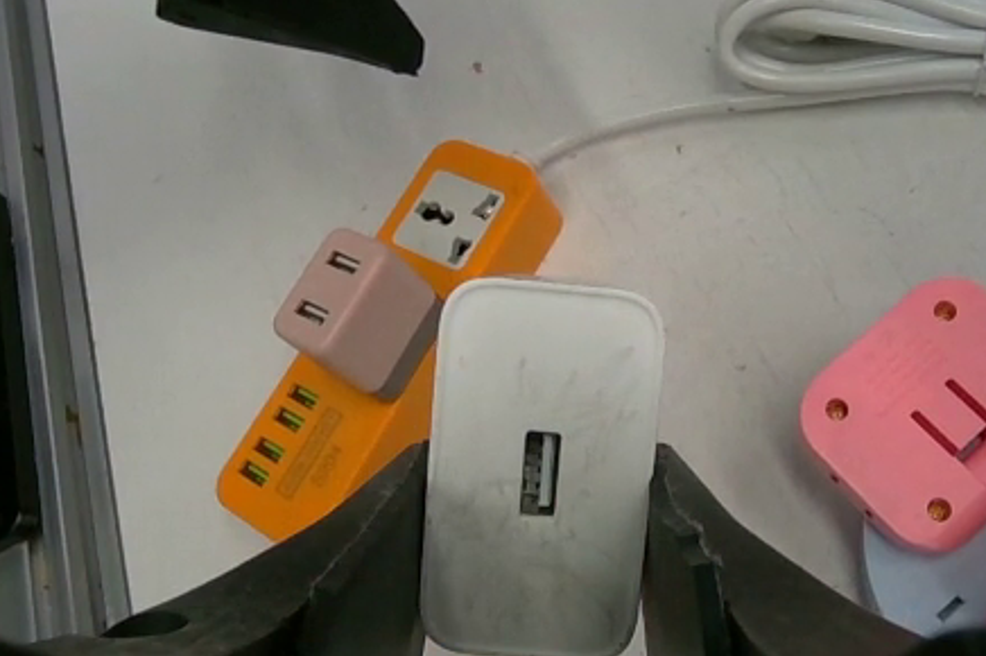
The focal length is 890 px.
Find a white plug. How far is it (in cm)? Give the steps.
Position in the image: (548, 369)
Edges: (429, 460), (650, 478)
Apparent size = √((650 − 429)² + (478 − 460)²) = 222 px
Physical size ≈ 3.1 cm
Depth = focal length × physical size ÷ apparent size = 890 × 3.1 ÷ 222 = 12.4 cm
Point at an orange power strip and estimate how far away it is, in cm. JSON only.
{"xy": [322, 437], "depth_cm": 30.5}
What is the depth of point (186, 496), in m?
0.35
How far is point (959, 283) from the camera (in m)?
0.24
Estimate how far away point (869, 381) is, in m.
0.24
